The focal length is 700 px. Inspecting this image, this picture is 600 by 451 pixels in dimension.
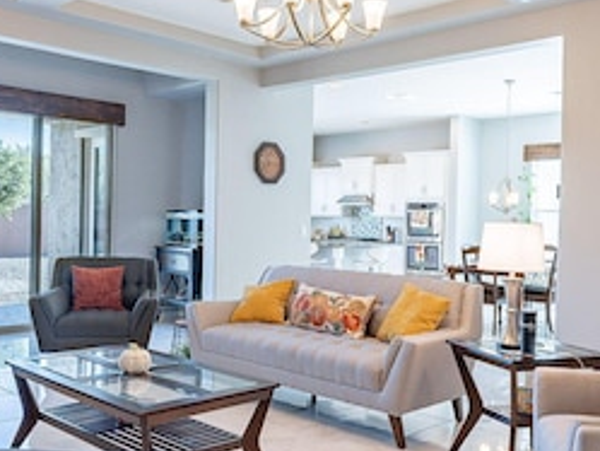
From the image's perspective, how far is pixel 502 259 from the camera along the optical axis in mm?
3612

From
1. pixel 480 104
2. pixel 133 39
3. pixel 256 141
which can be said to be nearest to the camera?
pixel 133 39

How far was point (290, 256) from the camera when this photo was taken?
7600 millimetres

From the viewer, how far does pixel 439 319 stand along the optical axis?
3.97 metres

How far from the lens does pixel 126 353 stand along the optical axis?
3406mm

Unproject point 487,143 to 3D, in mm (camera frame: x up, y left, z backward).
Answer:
(1238, -2851, -10837)

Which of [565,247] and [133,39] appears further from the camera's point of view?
[133,39]

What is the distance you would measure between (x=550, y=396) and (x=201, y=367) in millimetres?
1692

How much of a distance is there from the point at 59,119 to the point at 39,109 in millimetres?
335

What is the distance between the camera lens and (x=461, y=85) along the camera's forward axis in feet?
27.0

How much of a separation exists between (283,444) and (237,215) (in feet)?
11.8

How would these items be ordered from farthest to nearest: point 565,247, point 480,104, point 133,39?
point 480,104
point 133,39
point 565,247

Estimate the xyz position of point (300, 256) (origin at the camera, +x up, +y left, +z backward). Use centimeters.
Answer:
(-36, 1, -773)

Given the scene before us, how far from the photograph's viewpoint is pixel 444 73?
7598 mm

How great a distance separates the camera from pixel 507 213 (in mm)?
10204

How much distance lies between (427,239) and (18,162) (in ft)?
20.4

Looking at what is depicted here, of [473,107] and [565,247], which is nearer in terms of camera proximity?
[565,247]

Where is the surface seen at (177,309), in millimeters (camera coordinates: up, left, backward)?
(-974, 1420, -7921)

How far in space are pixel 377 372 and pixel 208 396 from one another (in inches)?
42.3

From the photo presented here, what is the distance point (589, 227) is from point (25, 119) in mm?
5224

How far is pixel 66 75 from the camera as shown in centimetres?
704

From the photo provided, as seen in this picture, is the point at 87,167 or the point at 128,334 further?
the point at 87,167

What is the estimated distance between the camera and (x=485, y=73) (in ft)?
24.9
